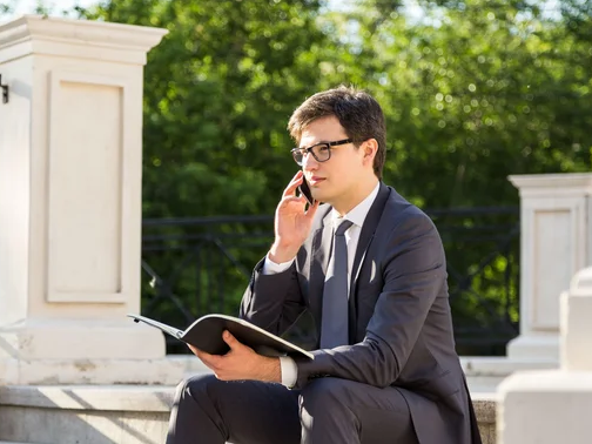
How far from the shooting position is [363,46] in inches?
1788

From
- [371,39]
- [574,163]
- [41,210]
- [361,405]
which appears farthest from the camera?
[371,39]

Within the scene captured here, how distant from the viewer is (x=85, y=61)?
32.9 feet

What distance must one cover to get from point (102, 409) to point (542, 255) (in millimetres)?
9613

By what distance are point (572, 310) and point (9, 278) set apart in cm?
619

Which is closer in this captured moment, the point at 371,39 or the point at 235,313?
the point at 235,313

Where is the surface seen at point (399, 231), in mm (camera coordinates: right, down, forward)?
(301, 29, 6061)

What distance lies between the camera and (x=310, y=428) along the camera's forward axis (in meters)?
5.48

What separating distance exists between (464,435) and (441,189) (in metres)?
34.4

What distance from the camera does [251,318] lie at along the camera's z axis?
6620mm

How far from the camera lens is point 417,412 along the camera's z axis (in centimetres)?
582

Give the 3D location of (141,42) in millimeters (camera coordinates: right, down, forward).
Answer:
(-757, -878, 10278)

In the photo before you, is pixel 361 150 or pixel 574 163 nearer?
pixel 361 150

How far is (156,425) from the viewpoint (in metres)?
8.13

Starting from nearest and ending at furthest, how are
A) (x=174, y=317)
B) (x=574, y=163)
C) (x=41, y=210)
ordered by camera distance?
(x=41, y=210) → (x=174, y=317) → (x=574, y=163)

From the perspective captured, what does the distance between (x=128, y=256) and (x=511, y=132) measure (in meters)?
31.2

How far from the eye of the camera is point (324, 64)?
4291 centimetres

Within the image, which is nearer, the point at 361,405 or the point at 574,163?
the point at 361,405

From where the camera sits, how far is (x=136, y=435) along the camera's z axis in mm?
8287

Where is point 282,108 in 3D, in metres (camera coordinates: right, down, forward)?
(-0.23, -1.93, 35.65)

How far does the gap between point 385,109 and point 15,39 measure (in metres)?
31.5

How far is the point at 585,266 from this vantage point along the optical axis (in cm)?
1751

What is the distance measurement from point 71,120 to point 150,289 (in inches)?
687
